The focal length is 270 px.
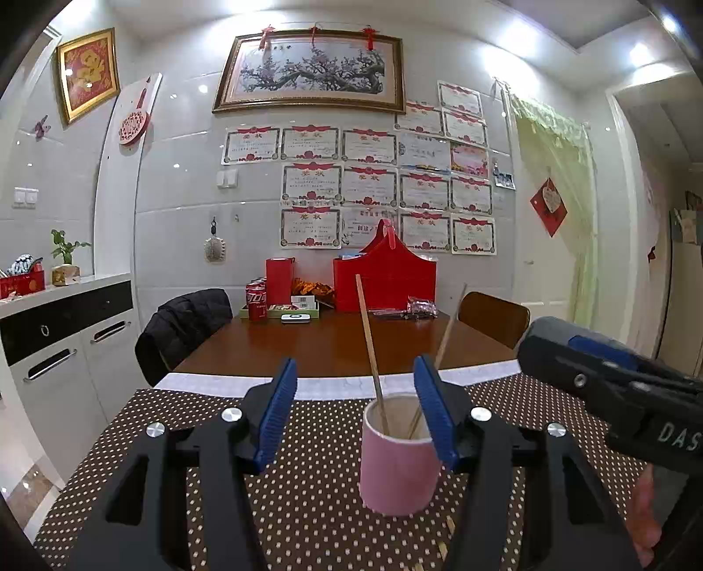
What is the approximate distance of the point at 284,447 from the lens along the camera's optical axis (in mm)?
304

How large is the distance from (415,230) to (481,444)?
1.266 m

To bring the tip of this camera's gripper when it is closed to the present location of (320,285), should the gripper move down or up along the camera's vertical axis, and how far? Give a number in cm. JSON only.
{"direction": "up", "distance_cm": 7.0}

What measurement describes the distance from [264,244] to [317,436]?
3.293 ft

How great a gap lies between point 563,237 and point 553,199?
0.962ft

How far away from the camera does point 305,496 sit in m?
0.226

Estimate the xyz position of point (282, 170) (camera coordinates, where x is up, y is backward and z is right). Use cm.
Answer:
(57.0, -112.4, -32.7)

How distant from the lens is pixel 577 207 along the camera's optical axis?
147.3cm

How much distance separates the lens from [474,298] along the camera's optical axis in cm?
111.8

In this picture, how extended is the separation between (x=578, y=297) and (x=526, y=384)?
1.893 meters

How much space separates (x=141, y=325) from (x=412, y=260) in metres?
1.427

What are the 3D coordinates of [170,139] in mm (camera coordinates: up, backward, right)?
(807, -998, -956)

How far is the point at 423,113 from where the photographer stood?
115.6cm

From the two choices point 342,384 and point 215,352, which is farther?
point 215,352

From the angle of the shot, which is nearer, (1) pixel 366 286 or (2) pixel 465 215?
(1) pixel 366 286

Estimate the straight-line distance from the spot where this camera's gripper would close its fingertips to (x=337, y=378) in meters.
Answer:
0.396

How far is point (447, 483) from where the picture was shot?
0.784 feet

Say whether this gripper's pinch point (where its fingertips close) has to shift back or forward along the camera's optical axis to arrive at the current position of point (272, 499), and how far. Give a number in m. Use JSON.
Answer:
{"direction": "forward", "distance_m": 0.084}

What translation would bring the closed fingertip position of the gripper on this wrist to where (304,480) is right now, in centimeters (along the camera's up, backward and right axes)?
(-17.5, -12.0, -5.6)

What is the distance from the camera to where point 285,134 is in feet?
3.589

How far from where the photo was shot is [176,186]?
3.462 feet

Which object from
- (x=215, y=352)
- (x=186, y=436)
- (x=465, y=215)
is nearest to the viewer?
(x=186, y=436)

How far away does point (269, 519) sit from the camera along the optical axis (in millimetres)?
187

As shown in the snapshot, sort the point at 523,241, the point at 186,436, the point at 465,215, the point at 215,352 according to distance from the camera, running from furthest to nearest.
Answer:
the point at 523,241, the point at 465,215, the point at 215,352, the point at 186,436

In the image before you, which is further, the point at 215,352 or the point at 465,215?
the point at 465,215

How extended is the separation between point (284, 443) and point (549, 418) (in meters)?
0.412

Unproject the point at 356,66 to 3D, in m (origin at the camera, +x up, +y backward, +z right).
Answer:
(1.200, -1.051, 0.011)
